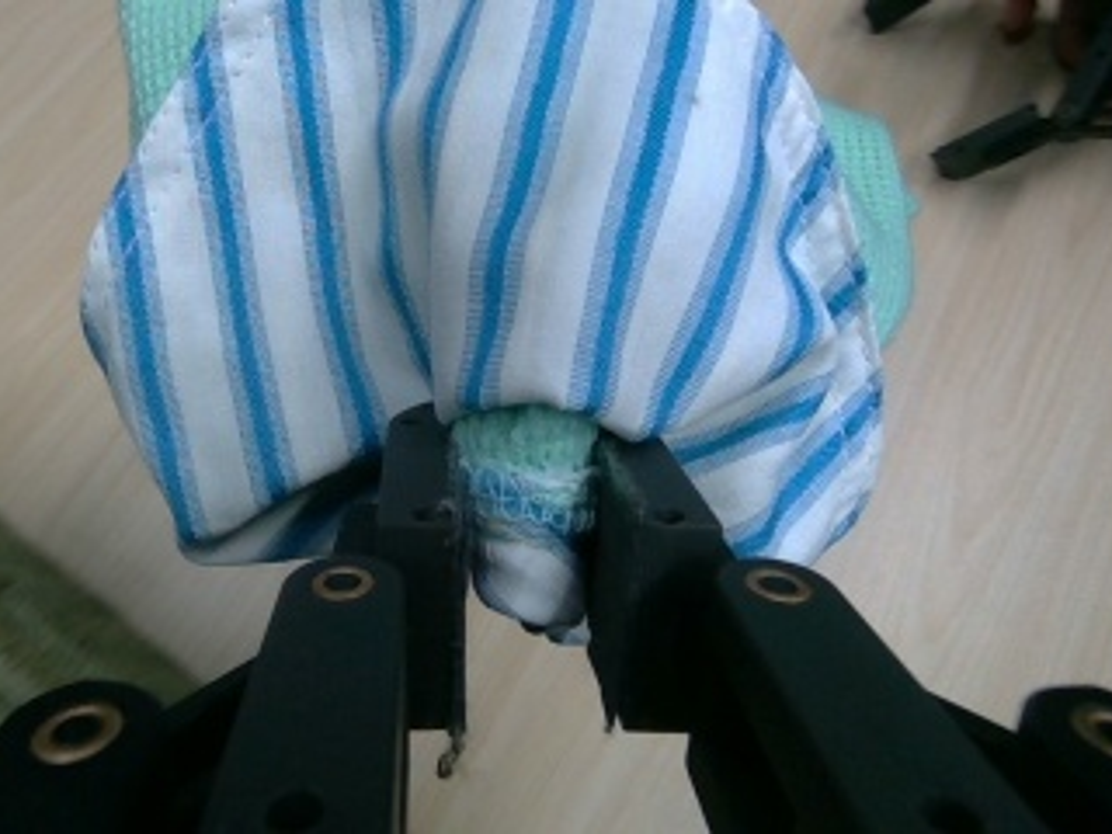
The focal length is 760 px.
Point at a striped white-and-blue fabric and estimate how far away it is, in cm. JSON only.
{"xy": [477, 203], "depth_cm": 8.5}
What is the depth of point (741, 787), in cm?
6.7
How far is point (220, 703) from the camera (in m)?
0.065
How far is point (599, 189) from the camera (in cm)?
8.4
